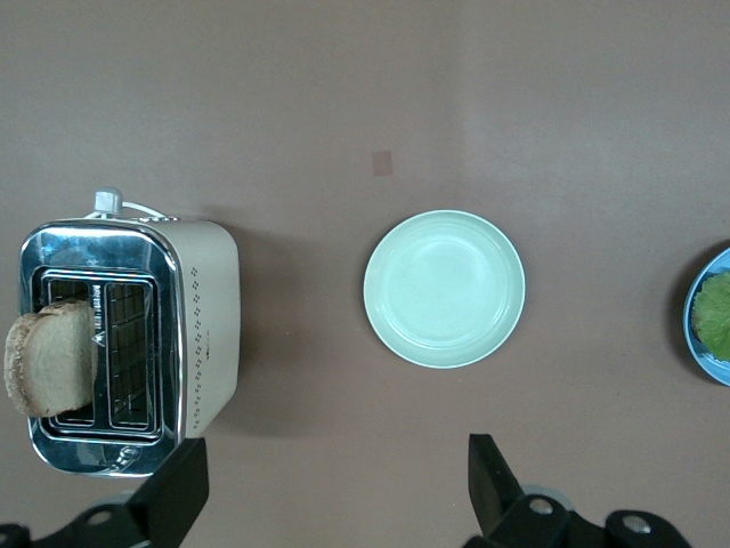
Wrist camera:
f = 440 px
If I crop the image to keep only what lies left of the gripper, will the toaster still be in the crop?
yes
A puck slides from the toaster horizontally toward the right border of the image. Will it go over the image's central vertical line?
yes
